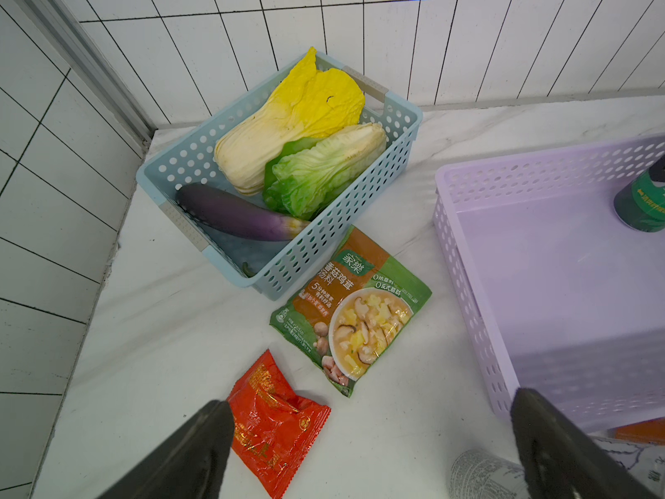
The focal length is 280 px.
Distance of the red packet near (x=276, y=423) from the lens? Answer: 27.2 centimetres
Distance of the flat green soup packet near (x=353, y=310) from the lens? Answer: 31.8 centimetres
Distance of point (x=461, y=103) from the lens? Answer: 48.1 centimetres
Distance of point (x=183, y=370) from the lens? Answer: 32.1 centimetres
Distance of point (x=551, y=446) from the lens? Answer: 6.7 centimetres
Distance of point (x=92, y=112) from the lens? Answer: 43.1 centimetres
